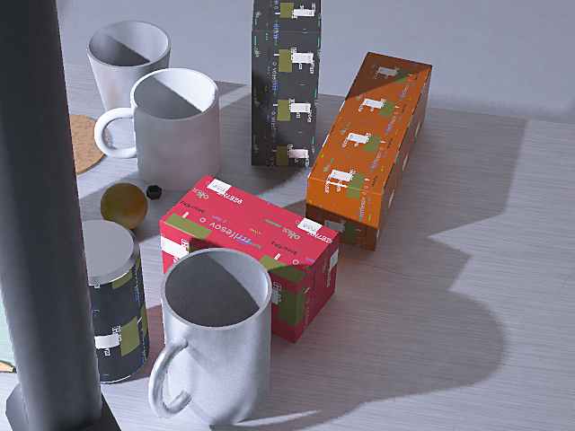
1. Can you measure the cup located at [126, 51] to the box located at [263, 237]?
Approx. 13 inches
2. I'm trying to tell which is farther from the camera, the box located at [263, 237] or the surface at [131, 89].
The surface at [131, 89]
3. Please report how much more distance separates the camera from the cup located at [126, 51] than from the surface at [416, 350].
Approx. 8 inches
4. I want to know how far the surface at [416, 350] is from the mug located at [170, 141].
Approx. 11 inches
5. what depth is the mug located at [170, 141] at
Approx. 37 inches
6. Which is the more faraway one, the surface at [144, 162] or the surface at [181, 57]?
The surface at [181, 57]
